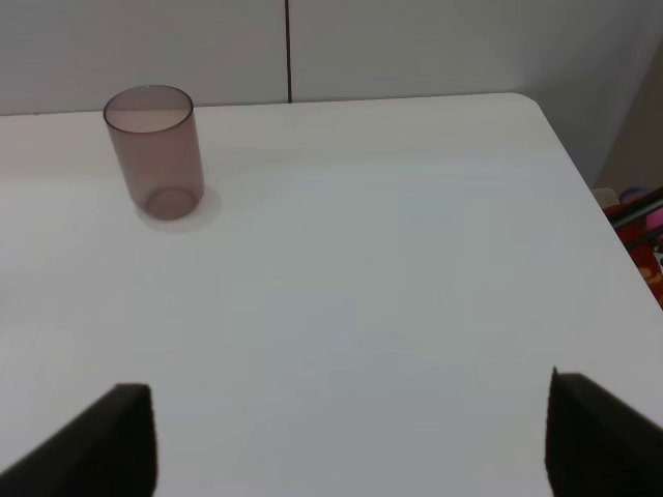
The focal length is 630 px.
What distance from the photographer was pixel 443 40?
678 millimetres

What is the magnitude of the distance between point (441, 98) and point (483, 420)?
40.6cm

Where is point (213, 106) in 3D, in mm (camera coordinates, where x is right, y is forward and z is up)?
(-133, 701, 159)

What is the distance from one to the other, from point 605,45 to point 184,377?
0.58m

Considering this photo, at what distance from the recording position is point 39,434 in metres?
0.40

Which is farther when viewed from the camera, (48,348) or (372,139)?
(372,139)

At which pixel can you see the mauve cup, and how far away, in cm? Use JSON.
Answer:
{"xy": [153, 150], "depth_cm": 50.6}

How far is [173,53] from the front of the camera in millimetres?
658

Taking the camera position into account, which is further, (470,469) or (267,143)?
(267,143)

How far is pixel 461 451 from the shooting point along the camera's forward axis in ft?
1.33

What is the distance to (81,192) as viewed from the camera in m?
0.57

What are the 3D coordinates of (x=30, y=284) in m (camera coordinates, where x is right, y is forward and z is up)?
(-0.234, 0.492, -0.027)

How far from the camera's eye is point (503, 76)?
721 millimetres

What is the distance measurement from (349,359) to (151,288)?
166mm

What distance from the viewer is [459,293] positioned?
0.50 meters

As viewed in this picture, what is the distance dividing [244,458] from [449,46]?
48.8 cm

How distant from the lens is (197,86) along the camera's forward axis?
68.8 centimetres

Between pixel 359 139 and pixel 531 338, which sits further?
pixel 359 139
